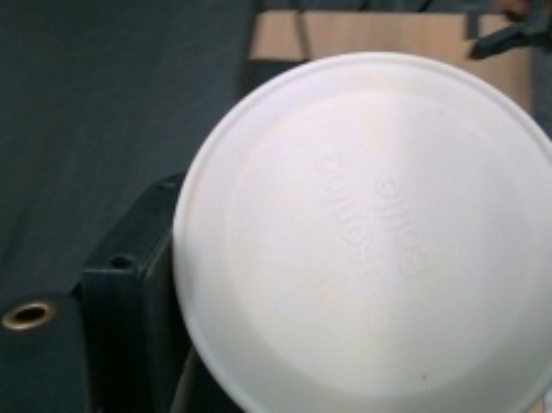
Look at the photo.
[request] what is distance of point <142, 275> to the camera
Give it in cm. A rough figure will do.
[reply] 8 cm
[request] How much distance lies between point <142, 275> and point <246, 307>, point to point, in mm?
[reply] 17 mm
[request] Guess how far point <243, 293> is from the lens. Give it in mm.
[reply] 85 mm
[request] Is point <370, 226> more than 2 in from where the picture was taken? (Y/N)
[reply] Y
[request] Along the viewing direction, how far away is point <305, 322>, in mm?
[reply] 84 mm
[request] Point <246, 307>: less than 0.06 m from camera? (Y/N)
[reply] N
